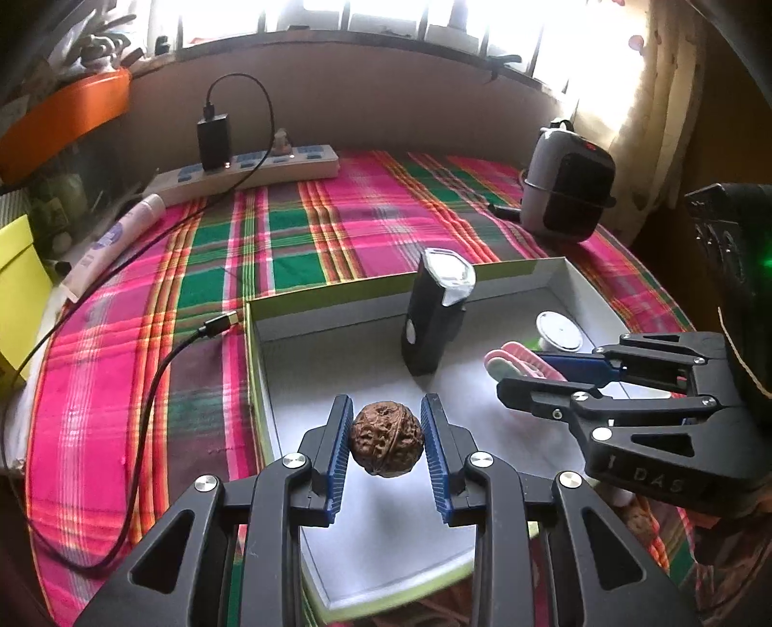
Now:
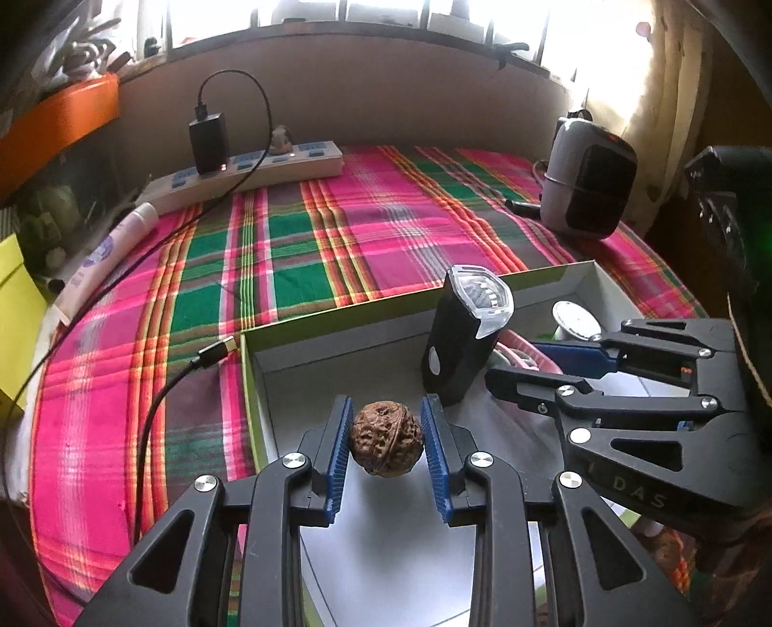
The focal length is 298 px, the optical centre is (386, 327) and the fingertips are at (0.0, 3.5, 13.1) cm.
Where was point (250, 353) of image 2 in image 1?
[253, 320]
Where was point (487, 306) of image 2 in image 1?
[451, 278]
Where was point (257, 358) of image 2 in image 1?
[258, 327]
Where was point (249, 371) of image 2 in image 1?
[252, 335]
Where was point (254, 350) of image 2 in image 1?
[256, 318]
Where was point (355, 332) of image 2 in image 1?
[344, 308]
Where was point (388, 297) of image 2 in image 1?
[373, 278]
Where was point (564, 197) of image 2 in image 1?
[542, 201]
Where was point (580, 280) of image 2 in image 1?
[551, 274]
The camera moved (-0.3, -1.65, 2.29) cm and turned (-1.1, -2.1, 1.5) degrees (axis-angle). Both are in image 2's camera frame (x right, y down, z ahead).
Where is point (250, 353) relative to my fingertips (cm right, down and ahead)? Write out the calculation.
In image 1: (253, 320)
Lens distortion: too large to triangulate
Estimated depth: about 12.4 cm
Right of the camera: about -6.1 cm
Down from the camera: about 1.1 cm
Offset = (right, down, depth) - fingertips = (-6.1, 1.1, 12.4) - (0.0, 3.5, 13.1) = (-6.1, -2.4, -0.7) cm
Would closing now pinch that exact spot? no
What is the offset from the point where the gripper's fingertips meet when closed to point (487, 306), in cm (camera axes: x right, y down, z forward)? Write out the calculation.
In image 1: (451, 278)
Lens distortion: small
Without the rotation = (451, 278) rotated by (1.1, 2.1, -1.5) degrees = (461, 270)
Shift in y = 270 - 306 = -36 px
Pixels from centre = 270 - 327 = -57 px
Depth = (focal length * move down - pixels from centre * move ahead) / shift = (298 * (-1.65) - (-57) * 2.29) / (-36) = (-491.7 - (-130.53)) / (-36) = -361.17 / (-36) = 10.0 cm
Right of the camera = (x - centre x) * depth / focal length = (487 - 386) * 10.0 / 298 = 3.4 cm
Down from the camera = (y - centre y) * depth / focal length = (306 - 327) * 10.0 / 298 = -0.7 cm
Offset = (right, down, depth) - fingertips = (3.4, -0.7, 10.0) - (0.0, 3.5, 13.1) = (3.4, -4.2, -3.1) cm
Would closing now pinch that exact spot? no
